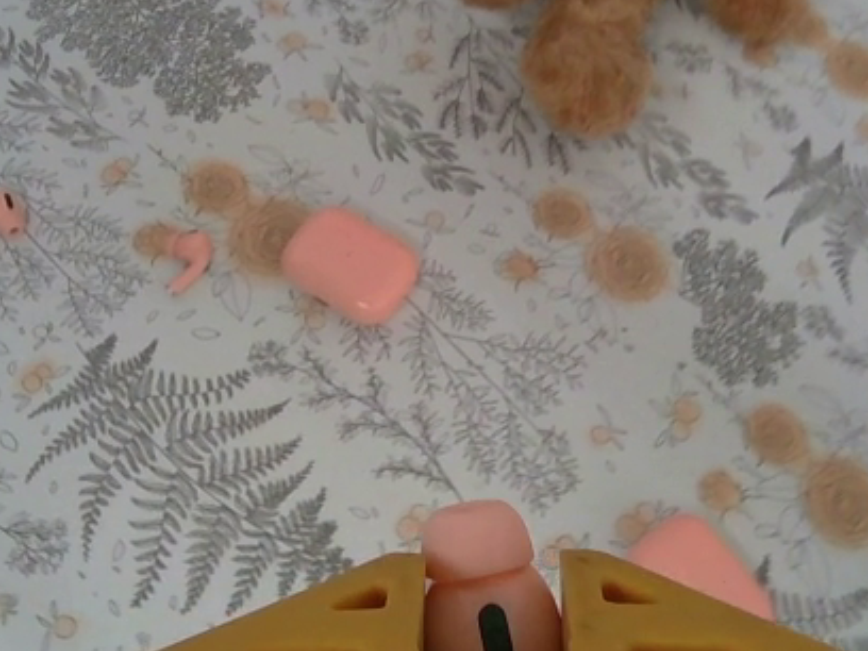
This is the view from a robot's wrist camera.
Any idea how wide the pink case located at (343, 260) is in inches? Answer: 2.3 in.
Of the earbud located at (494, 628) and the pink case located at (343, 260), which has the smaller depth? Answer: The earbud.
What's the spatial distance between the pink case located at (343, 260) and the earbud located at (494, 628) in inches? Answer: 12.2 in.
